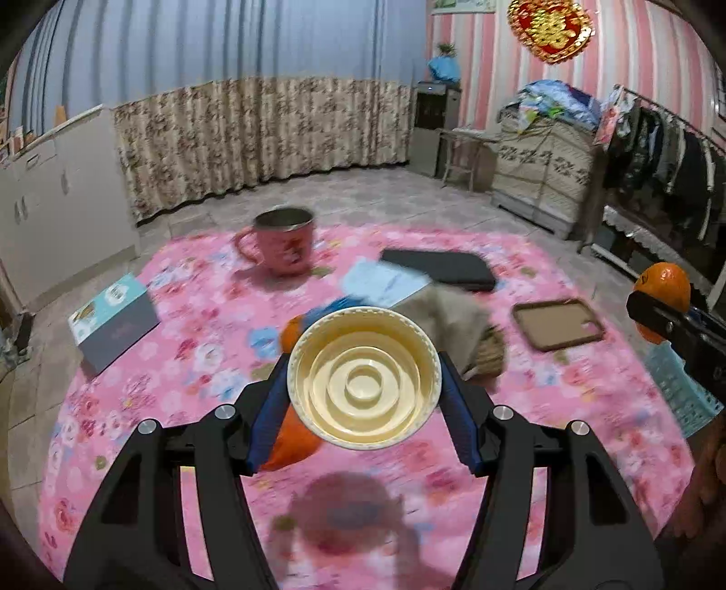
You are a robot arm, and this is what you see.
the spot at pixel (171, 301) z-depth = 0.30 m
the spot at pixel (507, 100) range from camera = 1.96 m
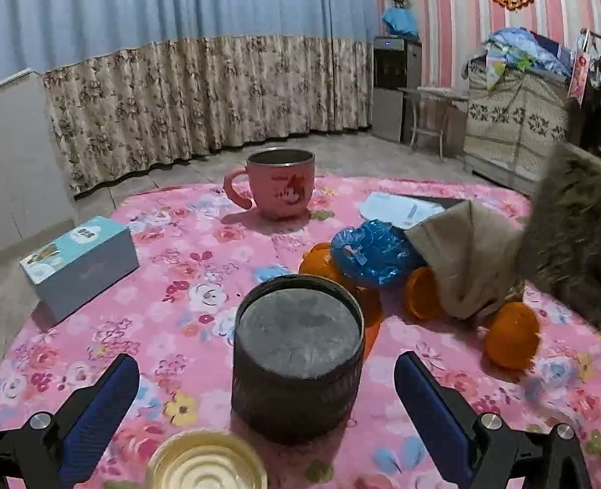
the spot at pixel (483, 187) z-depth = 0.48 m
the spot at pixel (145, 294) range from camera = 0.25 m
